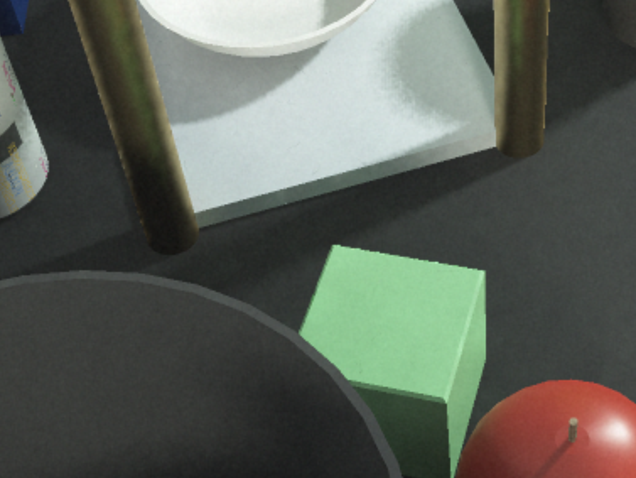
Of point 296,16 and the block at 405,348, the lower depth value goes to the block at 405,348.
Of point 29,142 and point 183,320, the lower depth value goes to point 183,320.
Of point 115,303 and point 456,17, the lower depth value goes to point 115,303.
distance from the block at 405,348 to point 115,303 is roughly 9.8cm
The depth of point 100,125 is 59.7cm.
Point 458,103 appears at a camera distance of 57.0cm.
Going straight from point 183,320 to point 296,16 covers 25.1cm.
The vector from point 29,142 to point 456,17 has a length of 19.9cm.
